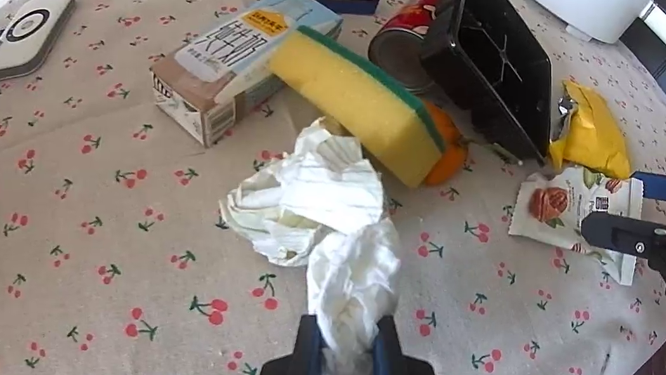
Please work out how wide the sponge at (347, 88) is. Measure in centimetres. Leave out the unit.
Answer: 3.0
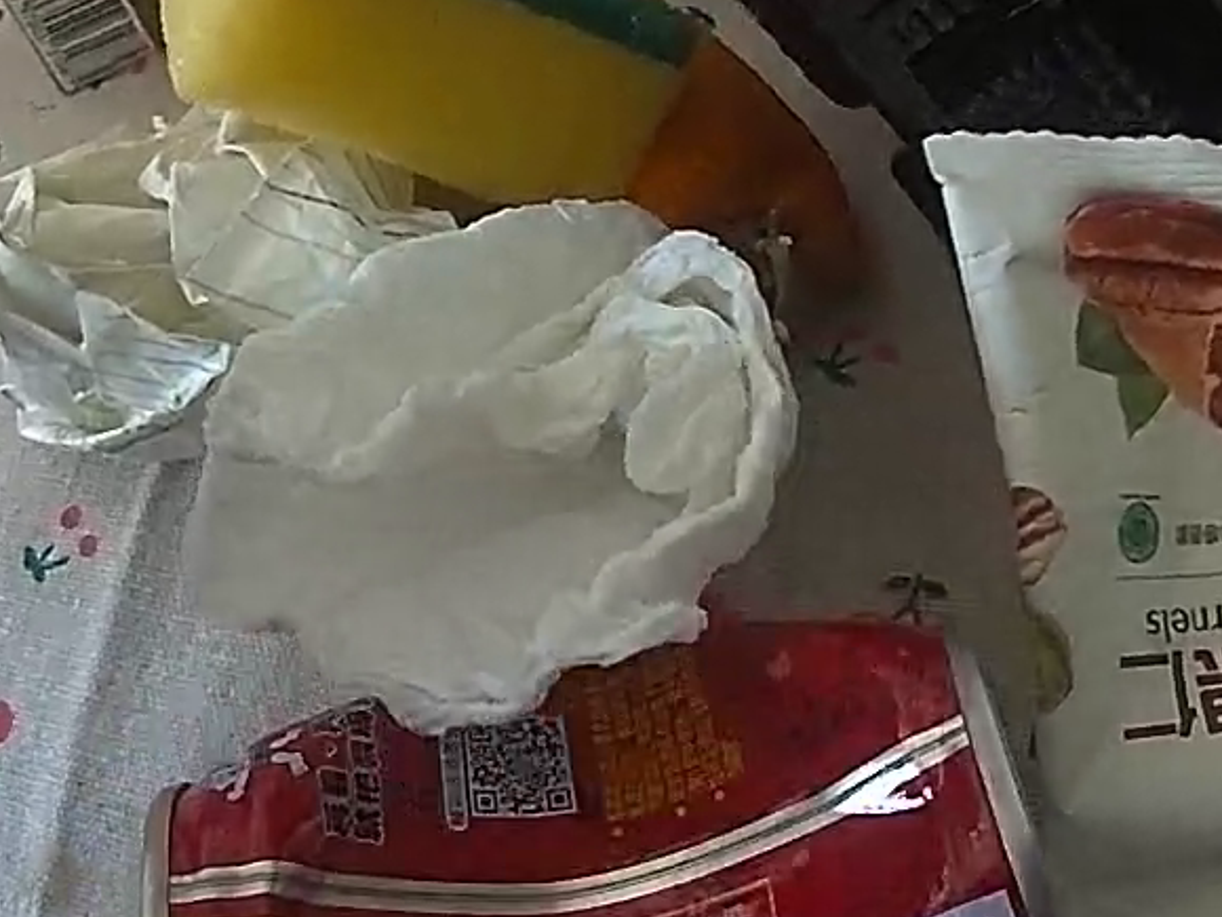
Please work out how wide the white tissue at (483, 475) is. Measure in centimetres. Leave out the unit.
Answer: 6.2
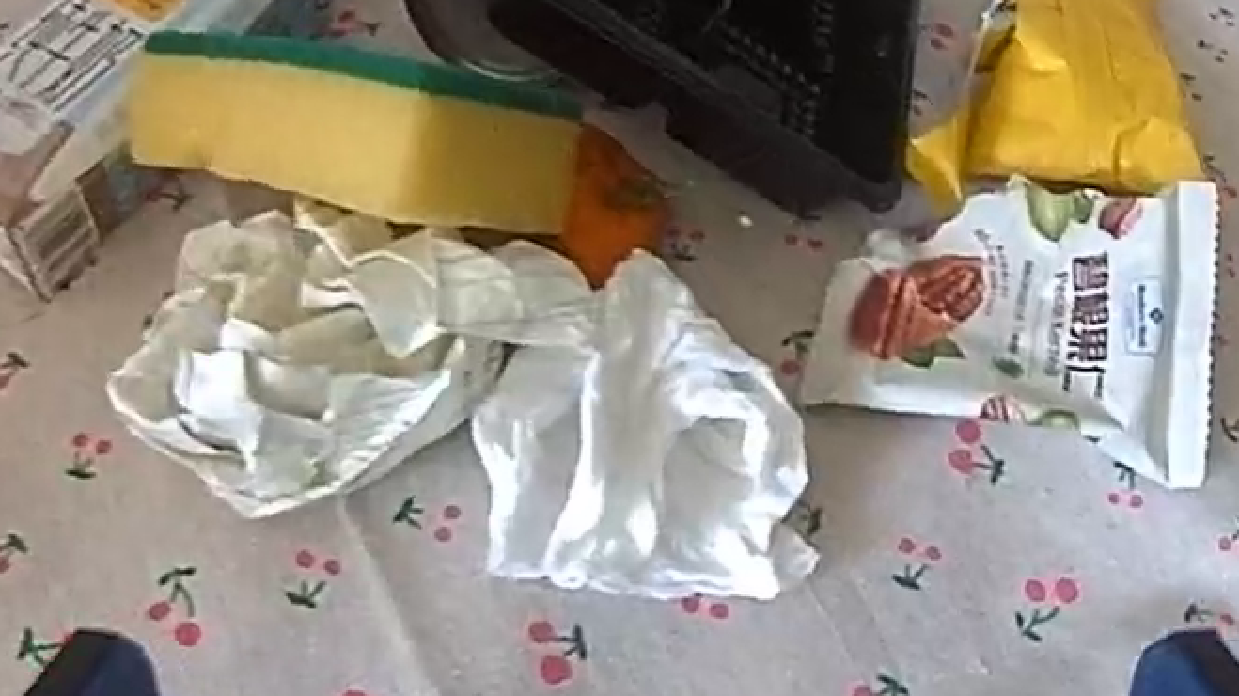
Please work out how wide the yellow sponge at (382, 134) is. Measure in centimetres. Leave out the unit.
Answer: 2.9
